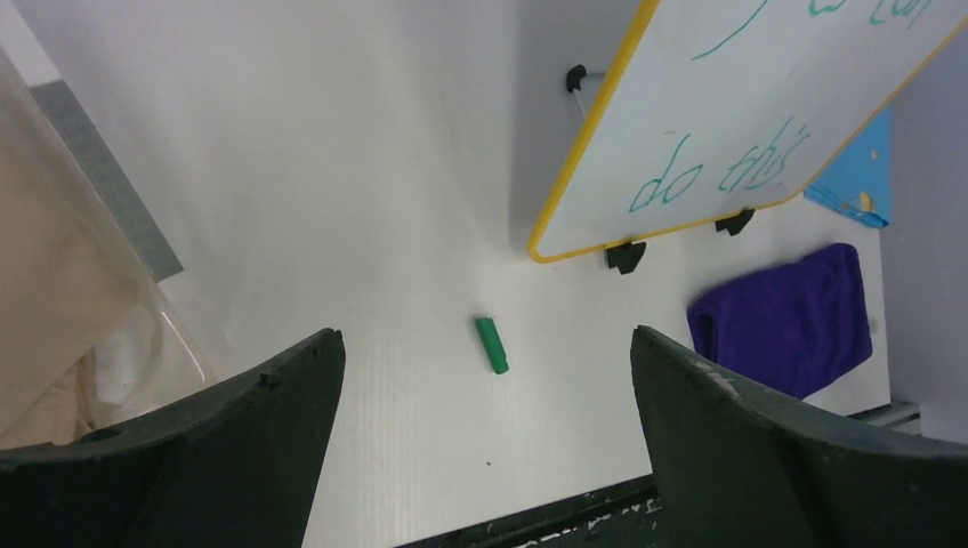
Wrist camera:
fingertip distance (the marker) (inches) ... 8
